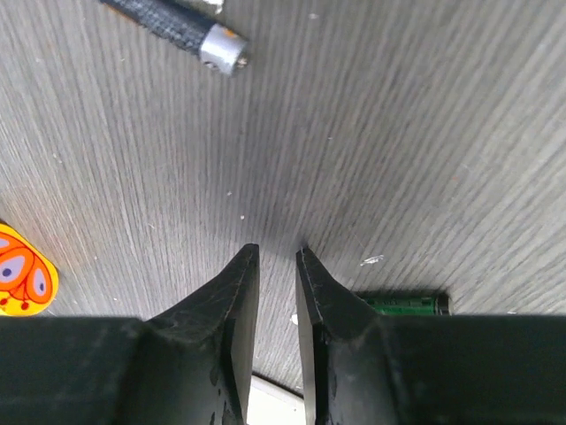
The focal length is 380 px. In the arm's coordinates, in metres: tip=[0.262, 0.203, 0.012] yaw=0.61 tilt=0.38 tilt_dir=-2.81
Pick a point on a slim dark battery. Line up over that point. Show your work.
Slim dark battery: pixel (169, 19)
Going straight down, the gripper lands at: (281, 248)
Error right in the image ≈ -0.026 m
Error up in the image ≈ 0.085 m
Image right, in the arm's axes = (cos(yaw), sin(yaw)) = (cos(0.61), sin(0.61)) = (0.820, 0.573)
Image up, in the arm's axes = (-sin(yaw), cos(yaw)) = (-0.573, 0.820)
Move = error right · image right + error up · image up = -0.026 · (0.820, 0.573) + 0.085 · (-0.573, 0.820) = (-0.070, 0.055) m
Goal = tip + move = (0.262, 0.203) + (-0.070, 0.055) = (0.192, 0.258) m
Length of the move = √((-0.070)² + 0.055²) = 0.089 m
Lined up before moving (within 0.02 m)? 0.089 ≥ 0.02, so no
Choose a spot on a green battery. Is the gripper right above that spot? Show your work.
Green battery: pixel (419, 303)
Going straight down, the gripper lands at: (281, 248)
Error right in the image ≈ 0.056 m
Error up in the image ≈ -0.007 m
Image right, in the arm's axes = (cos(yaw), sin(yaw)) = (cos(0.61), sin(0.61)) = (0.820, 0.573)
Image up, in the arm's axes = (-sin(yaw), cos(yaw)) = (-0.573, 0.820)
Move = error right · image right + error up · image up = 0.056 · (0.820, 0.573) + (-0.007) · (-0.573, 0.820) = (0.050, 0.026) m
Goal = tip + move = (0.262, 0.203) + (0.050, 0.026) = (0.312, 0.229) m
Length of the move = √(0.050² + 0.026²) = 0.056 m
Lined up (within 0.02 m)? 0.056 ≥ 0.02, so no
